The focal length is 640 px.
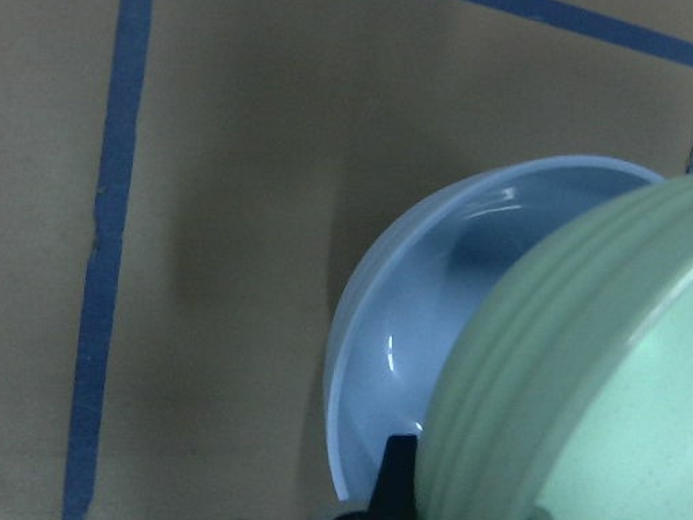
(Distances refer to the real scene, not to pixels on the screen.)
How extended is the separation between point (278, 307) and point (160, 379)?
0.051 metres

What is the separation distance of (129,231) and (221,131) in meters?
0.047

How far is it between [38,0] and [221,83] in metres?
0.059

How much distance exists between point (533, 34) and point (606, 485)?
16.8cm

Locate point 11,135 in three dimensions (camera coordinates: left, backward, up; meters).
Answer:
(0.106, -0.207, 0.040)

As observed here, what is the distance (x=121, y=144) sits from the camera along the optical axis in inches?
8.54

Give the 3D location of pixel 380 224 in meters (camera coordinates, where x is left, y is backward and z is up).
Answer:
(-0.013, -0.249, 0.014)

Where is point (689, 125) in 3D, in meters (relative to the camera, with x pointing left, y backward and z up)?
(-0.156, -0.280, 0.061)

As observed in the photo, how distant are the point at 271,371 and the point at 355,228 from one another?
65 millimetres

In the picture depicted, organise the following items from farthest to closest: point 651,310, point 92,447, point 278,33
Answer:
point 92,447 → point 278,33 → point 651,310

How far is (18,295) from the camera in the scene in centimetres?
22.1

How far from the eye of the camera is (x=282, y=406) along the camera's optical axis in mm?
258

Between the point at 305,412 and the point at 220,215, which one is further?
the point at 305,412

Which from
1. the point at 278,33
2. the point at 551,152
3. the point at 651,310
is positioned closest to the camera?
the point at 651,310

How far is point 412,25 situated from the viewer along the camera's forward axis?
23.2 cm

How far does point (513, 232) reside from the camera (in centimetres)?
24.8

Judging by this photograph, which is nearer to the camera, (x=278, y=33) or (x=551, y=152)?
(x=278, y=33)

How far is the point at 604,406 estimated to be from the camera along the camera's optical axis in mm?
174

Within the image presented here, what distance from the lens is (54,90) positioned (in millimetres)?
207

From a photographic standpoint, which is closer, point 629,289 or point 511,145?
point 629,289

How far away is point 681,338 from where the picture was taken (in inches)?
6.66

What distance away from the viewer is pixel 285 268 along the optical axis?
24.3 centimetres

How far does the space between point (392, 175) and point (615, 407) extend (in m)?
0.117
